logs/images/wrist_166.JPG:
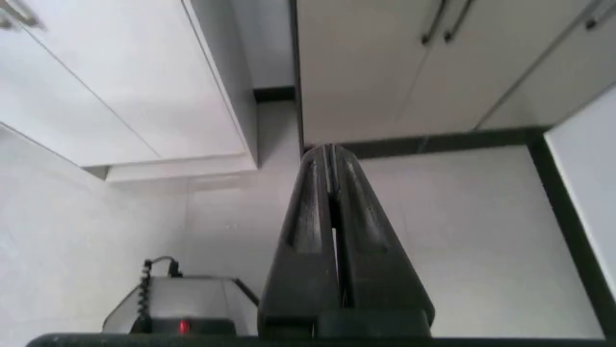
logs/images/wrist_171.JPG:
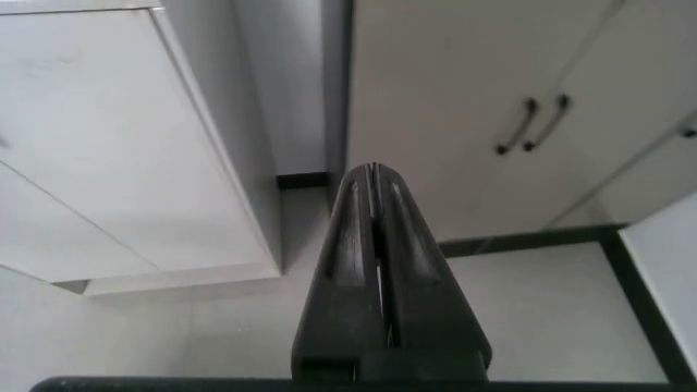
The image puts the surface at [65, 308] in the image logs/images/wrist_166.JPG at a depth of 1012 mm.
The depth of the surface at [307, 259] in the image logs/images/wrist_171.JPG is 1145 mm.
